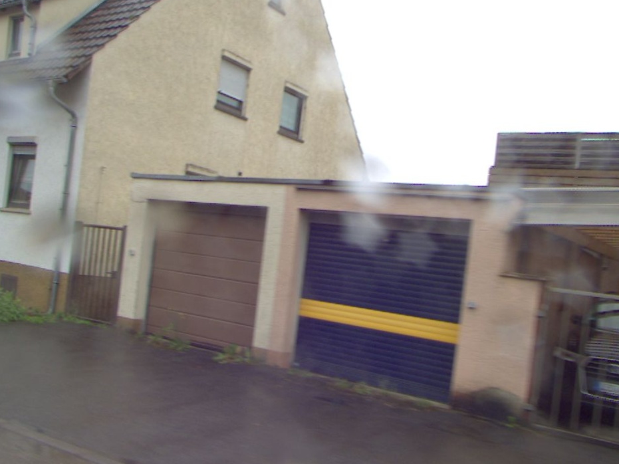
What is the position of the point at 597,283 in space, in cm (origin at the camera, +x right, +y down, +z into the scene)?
(507, 89, 1156)

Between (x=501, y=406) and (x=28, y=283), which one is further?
(x=28, y=283)

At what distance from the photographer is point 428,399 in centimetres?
805

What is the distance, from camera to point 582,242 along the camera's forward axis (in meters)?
10.0

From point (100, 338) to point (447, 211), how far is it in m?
5.76

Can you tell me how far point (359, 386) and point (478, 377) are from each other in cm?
155

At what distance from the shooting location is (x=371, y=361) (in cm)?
855

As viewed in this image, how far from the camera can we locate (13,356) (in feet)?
26.1

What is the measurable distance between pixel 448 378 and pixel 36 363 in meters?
4.98

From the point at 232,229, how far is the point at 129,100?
4.07 m

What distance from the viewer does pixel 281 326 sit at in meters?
9.06

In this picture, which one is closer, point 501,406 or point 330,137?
point 501,406

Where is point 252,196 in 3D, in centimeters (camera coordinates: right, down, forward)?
(-83, -49, 956)

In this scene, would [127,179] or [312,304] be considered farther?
[127,179]

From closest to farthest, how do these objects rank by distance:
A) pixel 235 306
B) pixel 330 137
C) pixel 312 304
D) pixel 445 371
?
pixel 445 371 < pixel 312 304 < pixel 235 306 < pixel 330 137

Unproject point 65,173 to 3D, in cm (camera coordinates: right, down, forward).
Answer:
(-446, -101, 1205)

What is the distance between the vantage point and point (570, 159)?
1427 cm

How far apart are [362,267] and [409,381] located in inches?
62.3

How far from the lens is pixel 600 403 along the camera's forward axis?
6.86 metres

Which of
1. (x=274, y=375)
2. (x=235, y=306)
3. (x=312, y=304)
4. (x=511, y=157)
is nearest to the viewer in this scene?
(x=274, y=375)

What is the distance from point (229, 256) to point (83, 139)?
153 inches

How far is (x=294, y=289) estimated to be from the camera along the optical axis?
358 inches

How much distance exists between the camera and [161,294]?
10738 millimetres
